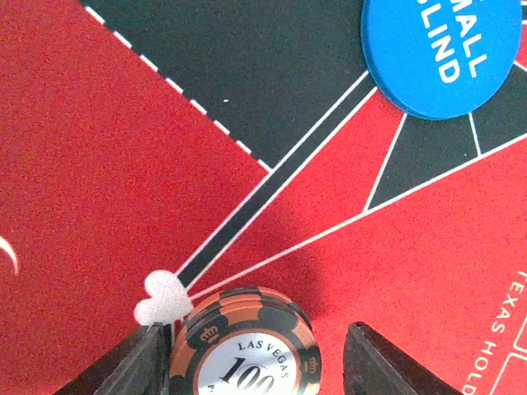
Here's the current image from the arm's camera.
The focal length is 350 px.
Give me the fingertip distance to the blue round disc.
A: 3.7 in
B: 8.1 in
=> A
